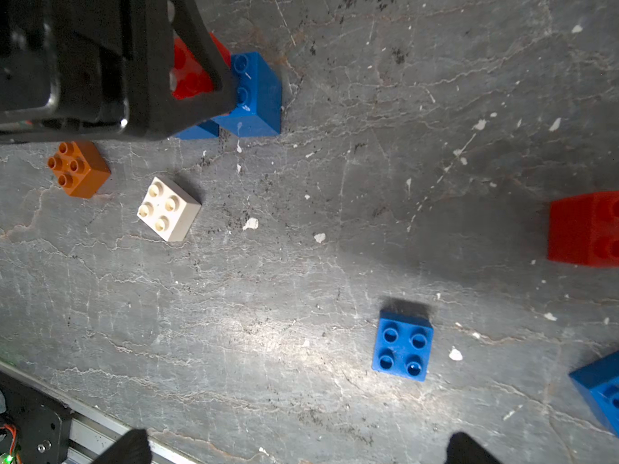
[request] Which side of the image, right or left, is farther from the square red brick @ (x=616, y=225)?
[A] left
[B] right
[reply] [A] left
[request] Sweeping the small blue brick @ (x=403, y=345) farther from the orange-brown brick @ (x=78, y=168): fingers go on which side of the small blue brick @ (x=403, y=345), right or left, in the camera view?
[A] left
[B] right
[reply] [A] left
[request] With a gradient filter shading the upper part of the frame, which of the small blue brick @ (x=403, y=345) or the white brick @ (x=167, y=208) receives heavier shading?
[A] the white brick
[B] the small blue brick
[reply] [A] the white brick
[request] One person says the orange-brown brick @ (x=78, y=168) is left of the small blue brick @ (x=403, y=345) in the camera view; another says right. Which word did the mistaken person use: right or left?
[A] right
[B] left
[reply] [A] right
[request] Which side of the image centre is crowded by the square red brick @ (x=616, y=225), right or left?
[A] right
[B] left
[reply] [A] right
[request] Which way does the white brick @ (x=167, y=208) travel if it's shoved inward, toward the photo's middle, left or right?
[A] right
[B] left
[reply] [A] right
